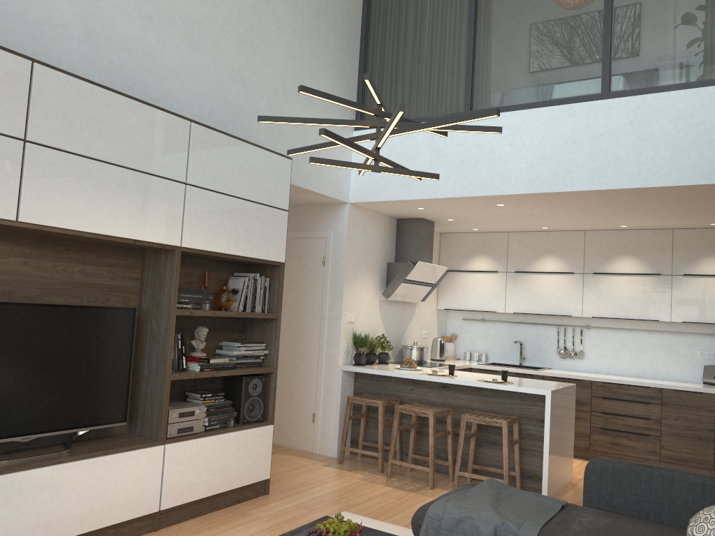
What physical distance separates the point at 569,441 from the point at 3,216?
4.53 meters

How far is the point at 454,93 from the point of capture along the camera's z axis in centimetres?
549

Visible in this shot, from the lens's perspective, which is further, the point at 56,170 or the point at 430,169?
the point at 430,169

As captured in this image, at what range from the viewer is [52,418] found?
3293 mm

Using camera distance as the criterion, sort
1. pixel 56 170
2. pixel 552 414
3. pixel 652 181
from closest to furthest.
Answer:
pixel 56 170 → pixel 652 181 → pixel 552 414

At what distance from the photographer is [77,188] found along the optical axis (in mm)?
3181

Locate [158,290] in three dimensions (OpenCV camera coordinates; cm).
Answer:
(-122, 14, 381)

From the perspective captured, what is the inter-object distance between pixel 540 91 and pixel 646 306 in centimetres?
268

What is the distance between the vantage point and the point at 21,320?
3.15 meters

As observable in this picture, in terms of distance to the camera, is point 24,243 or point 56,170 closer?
point 56,170

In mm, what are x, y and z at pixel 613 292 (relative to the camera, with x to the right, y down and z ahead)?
(2703, 262, 6541)

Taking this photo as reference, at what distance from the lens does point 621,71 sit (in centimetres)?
475

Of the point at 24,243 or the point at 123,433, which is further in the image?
the point at 123,433

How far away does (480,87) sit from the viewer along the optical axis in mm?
5364

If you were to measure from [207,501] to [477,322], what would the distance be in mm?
4479

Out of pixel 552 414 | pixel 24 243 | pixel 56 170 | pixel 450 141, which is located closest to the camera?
pixel 56 170

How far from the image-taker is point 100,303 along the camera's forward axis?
3676mm

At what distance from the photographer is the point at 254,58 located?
4.79m

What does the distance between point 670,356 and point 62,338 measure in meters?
5.82

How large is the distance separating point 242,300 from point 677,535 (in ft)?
9.63

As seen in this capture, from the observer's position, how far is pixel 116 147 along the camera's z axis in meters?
3.38

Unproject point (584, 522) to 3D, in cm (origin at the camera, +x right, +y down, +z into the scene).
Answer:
(110, 123, 300)

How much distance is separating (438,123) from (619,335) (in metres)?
5.13
